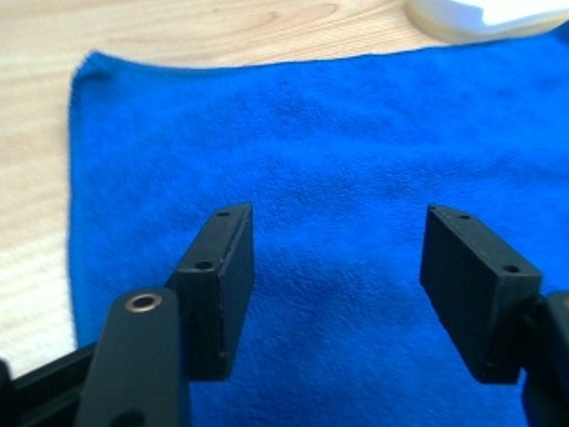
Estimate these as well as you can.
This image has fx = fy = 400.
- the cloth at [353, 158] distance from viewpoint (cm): 16.8
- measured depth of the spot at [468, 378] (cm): 12.7
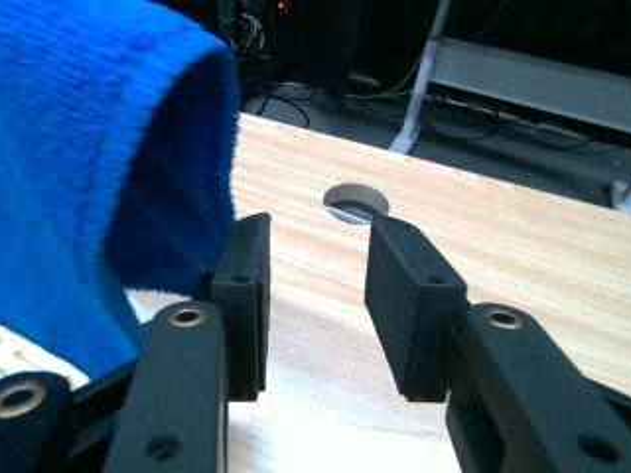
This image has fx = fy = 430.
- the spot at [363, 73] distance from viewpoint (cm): 190.9
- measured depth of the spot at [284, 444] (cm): 19.4
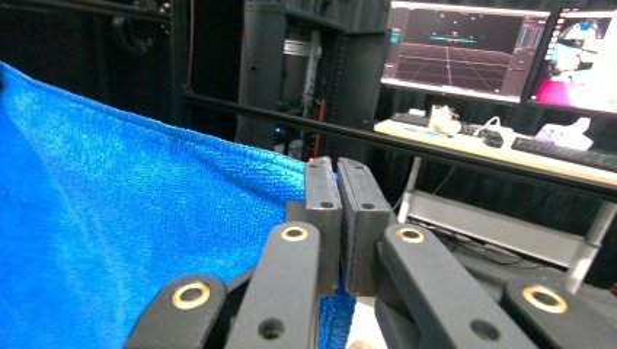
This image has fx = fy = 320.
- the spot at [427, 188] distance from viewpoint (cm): 180.0
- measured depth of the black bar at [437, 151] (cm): 95.8
